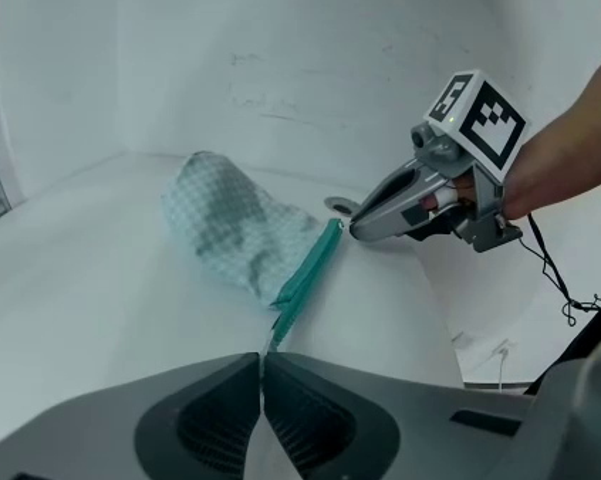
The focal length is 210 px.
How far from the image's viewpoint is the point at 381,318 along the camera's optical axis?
0.176 metres

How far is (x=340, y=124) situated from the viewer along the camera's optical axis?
367 millimetres

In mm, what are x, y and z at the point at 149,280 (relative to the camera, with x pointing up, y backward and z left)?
(-34, -152, 127)

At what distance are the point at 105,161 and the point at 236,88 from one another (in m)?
0.344

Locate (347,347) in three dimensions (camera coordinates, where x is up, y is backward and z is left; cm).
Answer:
(-7.9, -14.8, -3.6)

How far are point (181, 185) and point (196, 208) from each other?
0.107 feet

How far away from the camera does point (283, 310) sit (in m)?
0.157

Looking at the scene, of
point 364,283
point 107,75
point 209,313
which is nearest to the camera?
point 209,313

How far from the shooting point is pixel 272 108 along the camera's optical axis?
0.364m

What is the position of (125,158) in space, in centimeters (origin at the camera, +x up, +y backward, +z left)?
(20.0, -38.8, 40.4)

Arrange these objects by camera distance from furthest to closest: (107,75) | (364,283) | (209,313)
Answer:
(107,75) > (364,283) > (209,313)

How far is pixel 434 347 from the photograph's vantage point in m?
0.160

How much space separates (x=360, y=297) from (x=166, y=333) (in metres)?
0.161

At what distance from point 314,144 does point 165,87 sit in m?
0.346

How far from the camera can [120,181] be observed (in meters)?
0.291

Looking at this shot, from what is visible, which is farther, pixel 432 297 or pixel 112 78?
pixel 112 78

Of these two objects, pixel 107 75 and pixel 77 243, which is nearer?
pixel 77 243

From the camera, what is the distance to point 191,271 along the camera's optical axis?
17.2 cm

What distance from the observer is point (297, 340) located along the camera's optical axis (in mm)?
148

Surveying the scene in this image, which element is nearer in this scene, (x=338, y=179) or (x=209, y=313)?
(x=209, y=313)

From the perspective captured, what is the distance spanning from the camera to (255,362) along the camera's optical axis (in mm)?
96

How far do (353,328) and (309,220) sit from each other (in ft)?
0.421

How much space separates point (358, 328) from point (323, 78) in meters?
0.388
